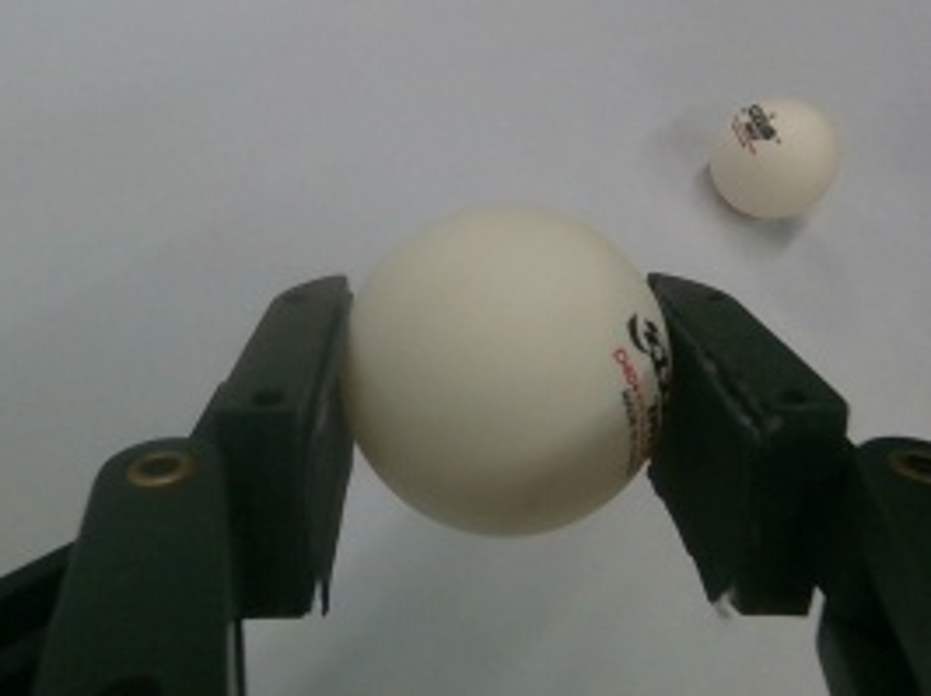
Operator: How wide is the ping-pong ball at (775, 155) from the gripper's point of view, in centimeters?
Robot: That'd be about 3.7 centimeters.
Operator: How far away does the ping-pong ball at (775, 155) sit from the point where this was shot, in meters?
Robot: It's 0.238 meters away.
